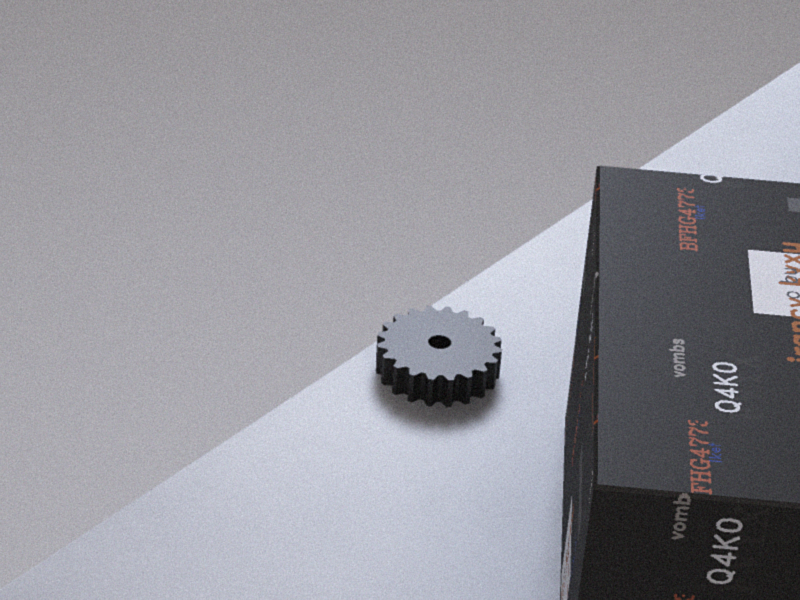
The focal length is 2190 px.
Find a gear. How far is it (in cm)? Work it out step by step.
Location: (438, 356)
Edge pixels: (376, 356), (501, 356)
Size in pixels = 501 - 376 = 125 px
True size ≈ 3.3 cm
Distance from the camera = focal length * true size / size in pixels = 2190 * 3.3 / 125 = 57.8 cm
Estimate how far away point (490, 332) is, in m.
0.586
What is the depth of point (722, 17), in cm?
259.7
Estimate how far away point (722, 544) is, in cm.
43.2
